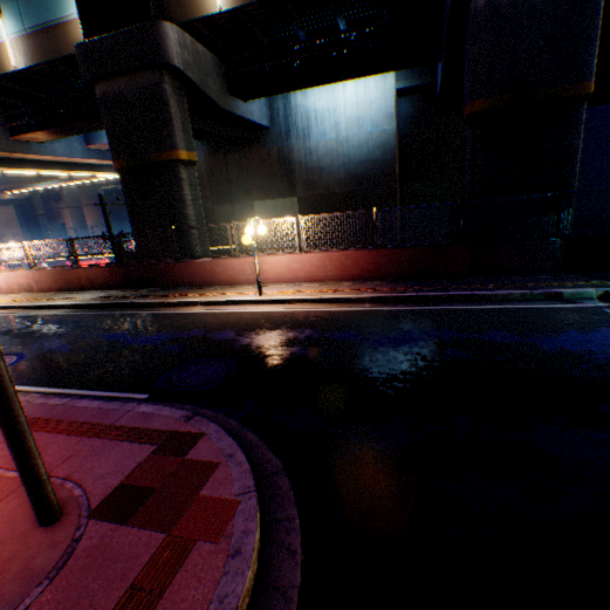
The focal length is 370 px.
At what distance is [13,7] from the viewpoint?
15933 millimetres

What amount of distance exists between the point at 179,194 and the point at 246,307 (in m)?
6.78

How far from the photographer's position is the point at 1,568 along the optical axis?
124 inches

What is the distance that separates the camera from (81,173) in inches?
1133

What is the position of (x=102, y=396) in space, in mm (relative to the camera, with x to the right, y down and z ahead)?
(-3688, 1675, 6707)

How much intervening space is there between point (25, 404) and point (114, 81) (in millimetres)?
13639

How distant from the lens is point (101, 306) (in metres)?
13.6

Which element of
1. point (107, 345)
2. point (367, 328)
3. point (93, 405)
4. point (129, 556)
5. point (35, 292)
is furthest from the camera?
point (35, 292)

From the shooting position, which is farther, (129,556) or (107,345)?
(107,345)

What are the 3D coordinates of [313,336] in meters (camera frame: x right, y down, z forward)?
(0.19, 0.75, 8.62)

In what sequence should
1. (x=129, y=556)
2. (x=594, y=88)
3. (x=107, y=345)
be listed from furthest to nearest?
(x=594, y=88), (x=107, y=345), (x=129, y=556)

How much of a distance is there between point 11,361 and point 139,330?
299cm

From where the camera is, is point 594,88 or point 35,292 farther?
point 594,88

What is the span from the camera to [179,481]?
3.99 m

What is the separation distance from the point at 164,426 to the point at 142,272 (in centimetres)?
1136

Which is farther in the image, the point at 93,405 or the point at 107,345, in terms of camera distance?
the point at 107,345

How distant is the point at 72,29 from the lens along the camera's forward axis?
15535mm

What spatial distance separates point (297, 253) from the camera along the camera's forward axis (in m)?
13.4

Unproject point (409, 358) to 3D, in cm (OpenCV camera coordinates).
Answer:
(194, 102, 696)

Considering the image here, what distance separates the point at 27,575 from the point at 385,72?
66.1ft

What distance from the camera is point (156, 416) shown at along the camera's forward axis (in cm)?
542

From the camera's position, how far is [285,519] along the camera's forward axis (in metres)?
3.62

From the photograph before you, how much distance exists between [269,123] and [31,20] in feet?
37.6
